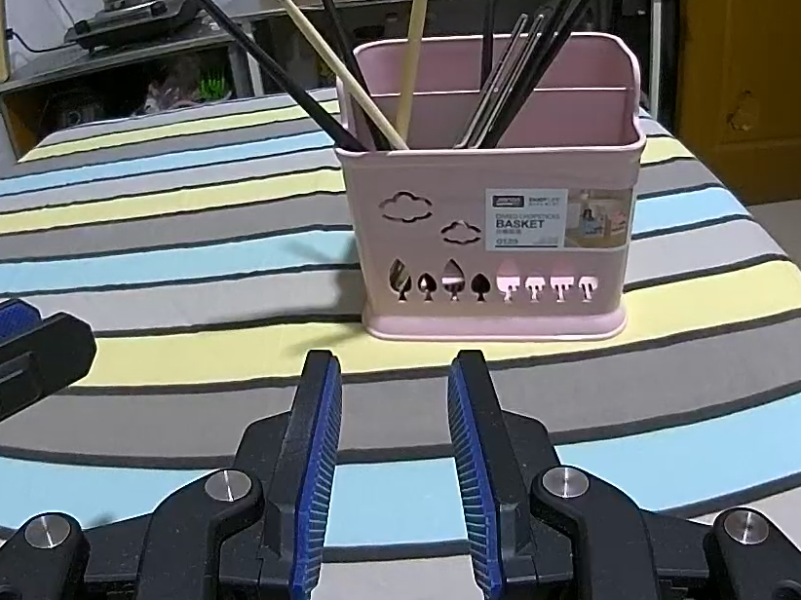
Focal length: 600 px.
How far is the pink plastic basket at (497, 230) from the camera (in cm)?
27.8
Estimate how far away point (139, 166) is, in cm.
59.2
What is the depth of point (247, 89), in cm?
135.9
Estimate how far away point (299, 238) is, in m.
0.423
